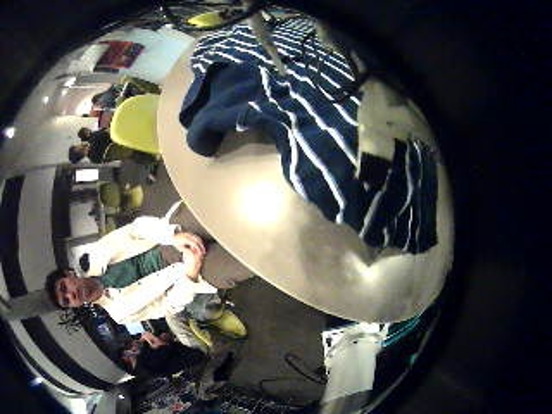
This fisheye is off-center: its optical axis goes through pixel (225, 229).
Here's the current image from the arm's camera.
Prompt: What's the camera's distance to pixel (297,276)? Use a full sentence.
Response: The camera is separated from pixel (297,276) by 0.125 m.

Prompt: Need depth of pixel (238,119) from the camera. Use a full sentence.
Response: Pixel (238,119) appears at a camera distance of 0.086 m.

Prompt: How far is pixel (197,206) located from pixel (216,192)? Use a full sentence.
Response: Between pixel (197,206) and pixel (216,192), the distance is 0.043 m.

